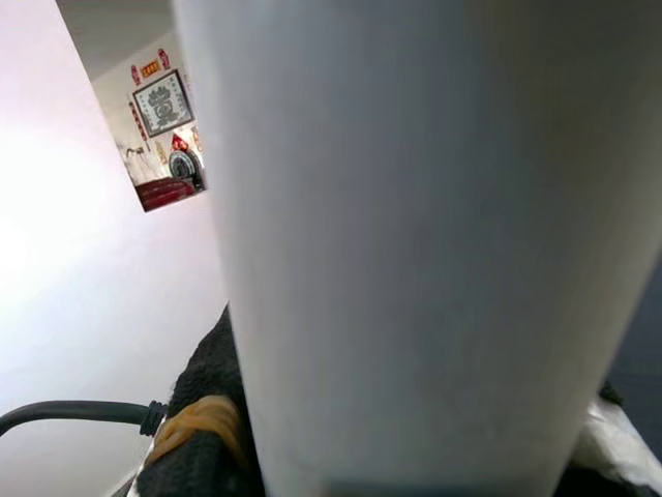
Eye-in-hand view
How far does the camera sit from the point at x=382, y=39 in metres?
0.045
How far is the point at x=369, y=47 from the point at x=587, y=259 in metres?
0.037
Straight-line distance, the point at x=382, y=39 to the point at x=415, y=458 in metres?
0.059
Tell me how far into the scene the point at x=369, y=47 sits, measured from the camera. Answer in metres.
0.045
